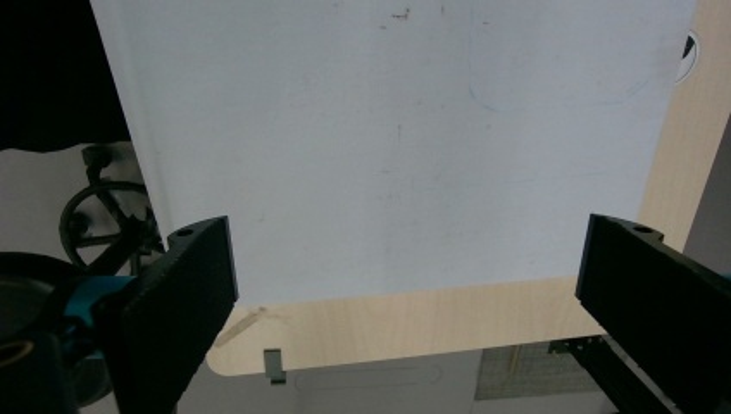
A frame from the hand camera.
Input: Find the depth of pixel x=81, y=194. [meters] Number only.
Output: 0.873
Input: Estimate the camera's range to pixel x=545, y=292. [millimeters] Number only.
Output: 470
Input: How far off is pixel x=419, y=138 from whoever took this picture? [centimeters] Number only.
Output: 35.8
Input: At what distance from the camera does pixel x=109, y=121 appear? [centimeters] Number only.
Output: 40.8
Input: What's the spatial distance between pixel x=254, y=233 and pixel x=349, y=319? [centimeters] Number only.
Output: 16.3
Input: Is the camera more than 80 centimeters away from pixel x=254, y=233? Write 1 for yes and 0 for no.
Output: 0
